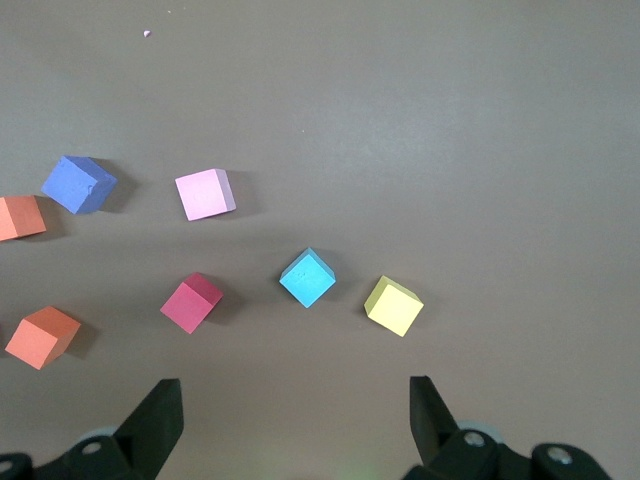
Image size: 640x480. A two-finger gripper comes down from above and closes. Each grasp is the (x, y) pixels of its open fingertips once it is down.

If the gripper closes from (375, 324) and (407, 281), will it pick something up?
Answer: Yes

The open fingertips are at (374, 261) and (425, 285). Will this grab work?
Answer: No

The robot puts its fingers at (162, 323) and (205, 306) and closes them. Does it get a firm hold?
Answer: No

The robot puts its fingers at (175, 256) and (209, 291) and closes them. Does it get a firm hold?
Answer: No

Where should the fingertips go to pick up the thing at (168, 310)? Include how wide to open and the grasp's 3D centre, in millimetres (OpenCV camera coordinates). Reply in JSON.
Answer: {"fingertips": [[174, 285], [213, 317]], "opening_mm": 79, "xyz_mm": [-201, 94, 605]}

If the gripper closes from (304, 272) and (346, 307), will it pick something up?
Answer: No

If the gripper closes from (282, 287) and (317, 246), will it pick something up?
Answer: Yes

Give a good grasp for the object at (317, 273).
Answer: [[283, 261], [331, 290]]

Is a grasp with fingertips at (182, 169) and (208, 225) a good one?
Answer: Yes

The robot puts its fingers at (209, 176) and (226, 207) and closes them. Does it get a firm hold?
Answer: No

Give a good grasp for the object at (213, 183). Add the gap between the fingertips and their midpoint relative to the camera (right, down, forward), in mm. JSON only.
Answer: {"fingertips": [[207, 220], [212, 165]], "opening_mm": 83, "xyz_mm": [-168, -72, 578]}

